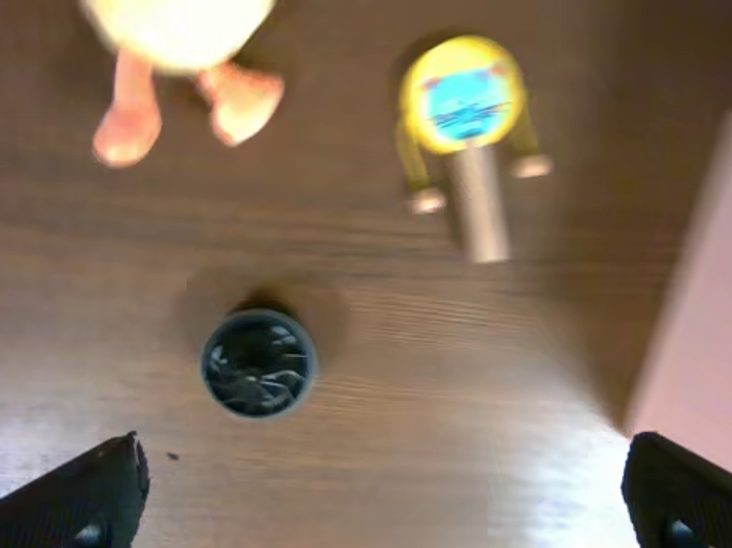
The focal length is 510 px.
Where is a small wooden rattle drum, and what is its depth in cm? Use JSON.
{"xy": [461, 86], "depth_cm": 23.2}
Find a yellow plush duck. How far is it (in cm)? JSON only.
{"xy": [173, 36], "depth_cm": 18.8}
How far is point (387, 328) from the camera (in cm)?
25.9
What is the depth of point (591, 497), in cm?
28.7
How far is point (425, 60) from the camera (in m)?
0.23
